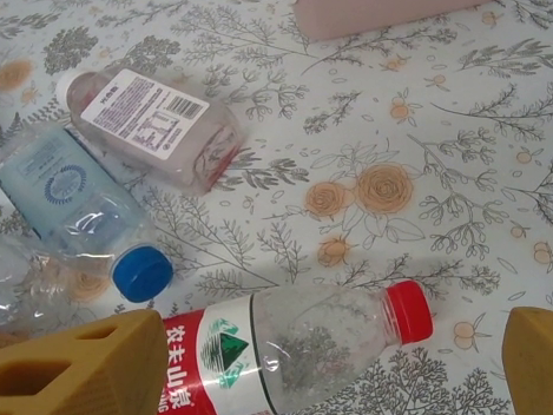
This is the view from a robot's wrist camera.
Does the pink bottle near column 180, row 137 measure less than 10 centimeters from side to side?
yes
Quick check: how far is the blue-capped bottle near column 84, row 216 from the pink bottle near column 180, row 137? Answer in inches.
3
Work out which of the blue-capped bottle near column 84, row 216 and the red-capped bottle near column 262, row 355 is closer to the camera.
red-capped bottle
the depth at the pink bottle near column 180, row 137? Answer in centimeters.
32
